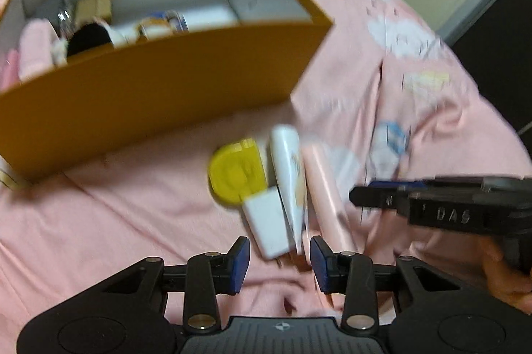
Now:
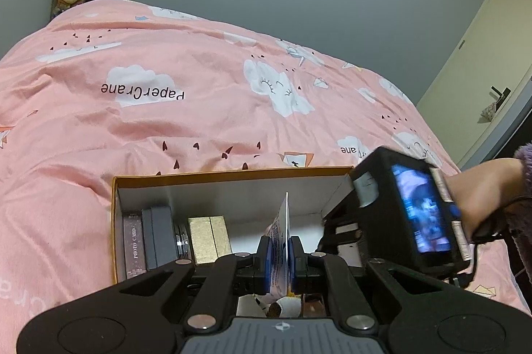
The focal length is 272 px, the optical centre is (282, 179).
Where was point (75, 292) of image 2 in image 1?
out of view
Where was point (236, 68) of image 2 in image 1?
out of view
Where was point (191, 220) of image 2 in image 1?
[81, 1]
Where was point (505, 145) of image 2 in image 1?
[476, 18]
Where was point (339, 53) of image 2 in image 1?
out of view
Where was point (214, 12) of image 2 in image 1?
out of view
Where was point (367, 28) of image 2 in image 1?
out of view
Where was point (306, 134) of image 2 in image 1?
out of view
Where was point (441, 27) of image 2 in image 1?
out of view
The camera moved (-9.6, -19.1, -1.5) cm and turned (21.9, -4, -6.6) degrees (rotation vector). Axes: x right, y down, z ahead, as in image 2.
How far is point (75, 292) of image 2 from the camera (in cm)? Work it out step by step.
In image 1: out of view, so can't triangulate
Depth by eye: about 18.3 cm
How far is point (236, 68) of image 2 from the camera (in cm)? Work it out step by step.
In image 1: out of view, so can't triangulate
Depth by eye: about 63.1 cm
